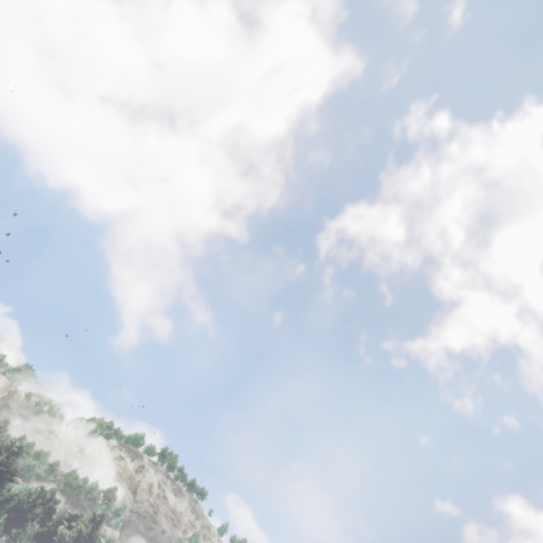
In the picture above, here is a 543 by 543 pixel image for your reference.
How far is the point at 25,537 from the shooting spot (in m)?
64.8

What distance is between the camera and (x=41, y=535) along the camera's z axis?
58.1 metres

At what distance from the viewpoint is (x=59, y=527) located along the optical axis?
56413 millimetres

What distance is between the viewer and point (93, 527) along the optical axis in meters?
59.4

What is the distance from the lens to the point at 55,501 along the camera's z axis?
70922mm
